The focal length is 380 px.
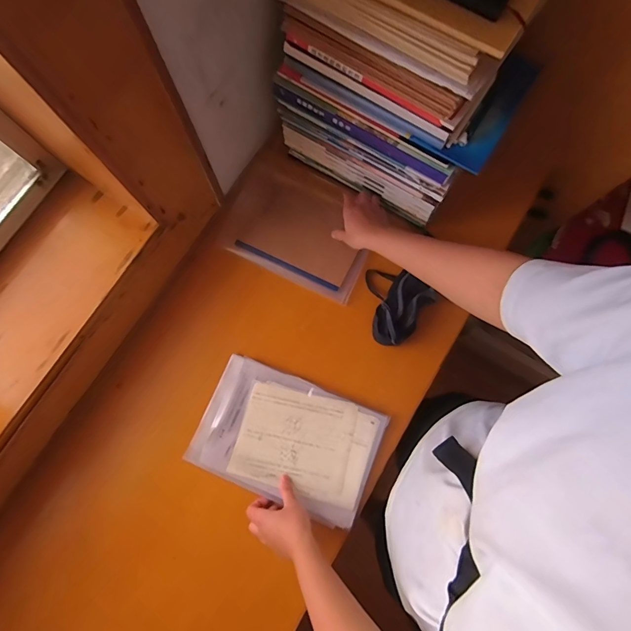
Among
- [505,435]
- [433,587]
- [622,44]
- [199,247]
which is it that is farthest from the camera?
[199,247]

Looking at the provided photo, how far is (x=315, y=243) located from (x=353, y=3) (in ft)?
1.128

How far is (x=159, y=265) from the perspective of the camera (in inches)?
24.15

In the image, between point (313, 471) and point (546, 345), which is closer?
point (546, 345)

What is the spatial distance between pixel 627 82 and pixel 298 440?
2.341 ft

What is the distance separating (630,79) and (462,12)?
0.316 metres

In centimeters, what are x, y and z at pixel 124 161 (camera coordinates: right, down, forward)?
(-22.1, -17.8, 43.7)

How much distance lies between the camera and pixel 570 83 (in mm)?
563

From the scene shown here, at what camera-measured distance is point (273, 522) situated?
1.764 ft

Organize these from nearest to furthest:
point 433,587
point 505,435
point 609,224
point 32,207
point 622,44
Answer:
point 505,435 < point 433,587 < point 622,44 < point 32,207 < point 609,224

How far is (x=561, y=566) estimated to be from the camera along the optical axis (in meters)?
0.214

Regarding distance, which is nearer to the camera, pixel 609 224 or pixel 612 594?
pixel 612 594

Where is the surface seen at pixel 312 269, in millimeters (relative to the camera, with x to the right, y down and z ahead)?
(-5, -82, 681)

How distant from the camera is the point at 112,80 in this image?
367mm

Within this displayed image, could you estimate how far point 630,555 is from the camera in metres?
0.193

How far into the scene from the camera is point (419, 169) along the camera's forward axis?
0.537m

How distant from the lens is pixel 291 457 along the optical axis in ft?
2.017

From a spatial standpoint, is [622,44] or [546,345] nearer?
[546,345]

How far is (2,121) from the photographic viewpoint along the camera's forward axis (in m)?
0.475

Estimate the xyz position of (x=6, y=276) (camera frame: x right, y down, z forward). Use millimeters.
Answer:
(-469, -60, 573)

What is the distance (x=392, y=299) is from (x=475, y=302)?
20.7 centimetres

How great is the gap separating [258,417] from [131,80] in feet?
1.592

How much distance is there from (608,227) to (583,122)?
43.7 cm
